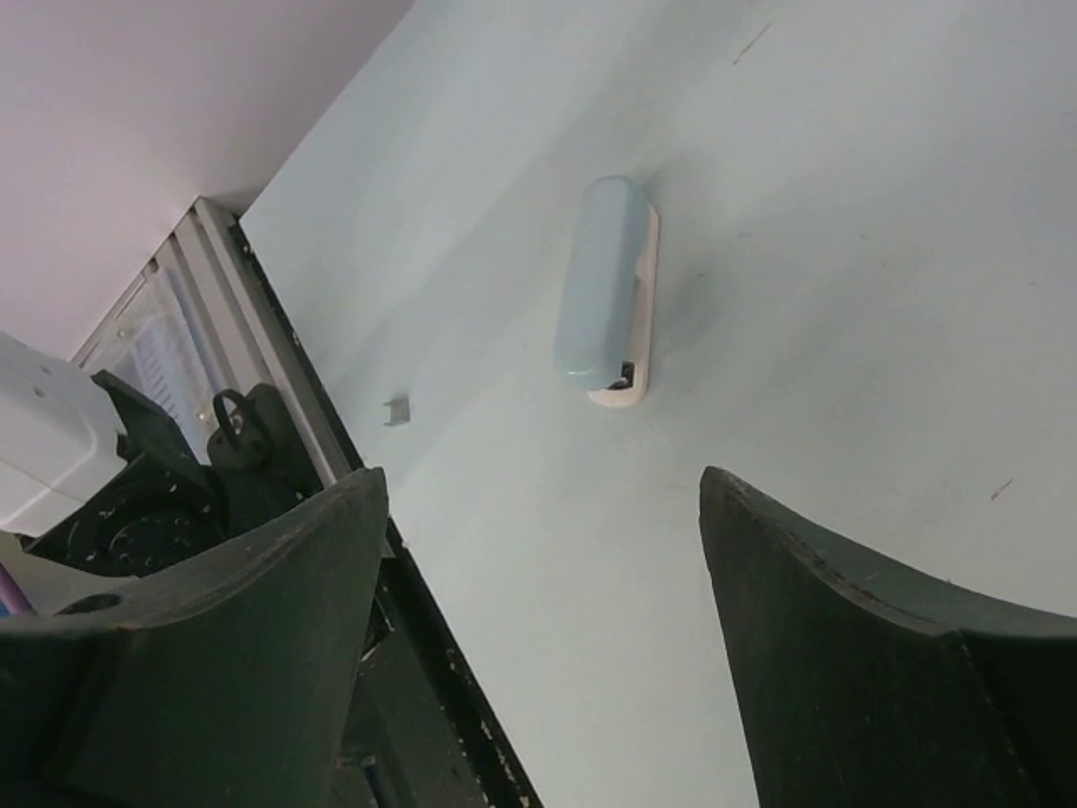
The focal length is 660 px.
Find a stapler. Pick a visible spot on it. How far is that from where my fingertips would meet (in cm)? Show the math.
Where the fingertips would meet: pixel (539, 468), depth ≈ 14.9 cm
Stapler: pixel (604, 292), depth ≈ 29.2 cm
Forward = object depth - fingertip depth = 29.2 - 14.9 = 14.3 cm
Right of the fingertips ≈ 2.8 cm
Down from the fingertips ≈ -6.2 cm
Total distance = √(forward² + right² + down²) = √(14.3² + 2.8² + (-6.2)²) = 15.8 cm
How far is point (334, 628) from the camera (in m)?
0.11
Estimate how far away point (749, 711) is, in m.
0.11
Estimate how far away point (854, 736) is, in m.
0.07
